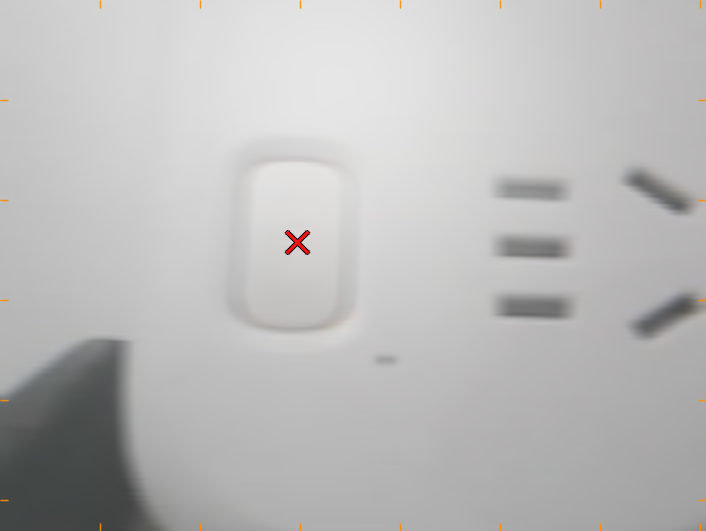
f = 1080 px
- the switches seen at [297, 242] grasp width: 1 centimeter
